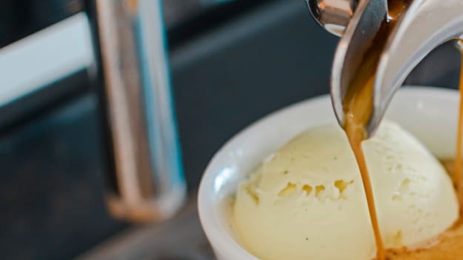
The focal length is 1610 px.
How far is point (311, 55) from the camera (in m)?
0.497
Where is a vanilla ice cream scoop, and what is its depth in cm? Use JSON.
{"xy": [333, 200], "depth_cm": 36.0}
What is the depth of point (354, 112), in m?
0.318
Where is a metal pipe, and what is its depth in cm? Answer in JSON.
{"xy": [136, 102], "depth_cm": 38.3}
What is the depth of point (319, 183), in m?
0.362
